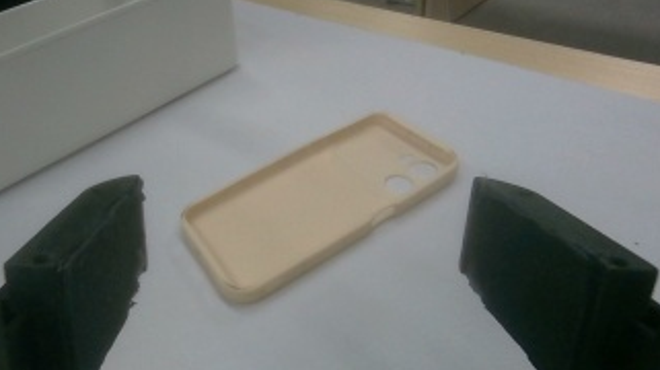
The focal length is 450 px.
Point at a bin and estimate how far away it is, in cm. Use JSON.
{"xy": [56, 70], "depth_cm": 31.5}
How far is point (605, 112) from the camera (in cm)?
30.9
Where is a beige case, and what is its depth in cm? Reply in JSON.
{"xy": [323, 204], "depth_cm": 27.8}
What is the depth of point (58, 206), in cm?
31.3
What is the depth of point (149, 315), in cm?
23.7
